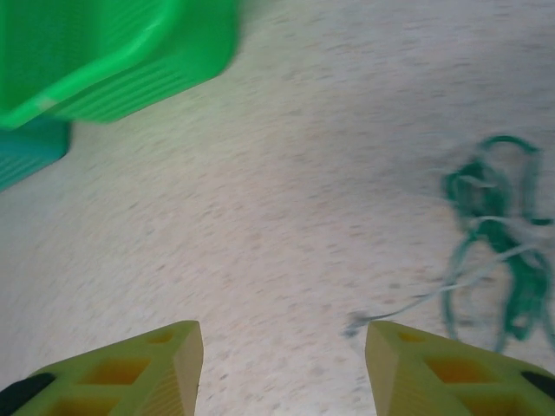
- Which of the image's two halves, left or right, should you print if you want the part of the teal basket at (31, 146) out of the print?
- Right
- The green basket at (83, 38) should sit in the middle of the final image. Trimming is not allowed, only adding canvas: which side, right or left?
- Left
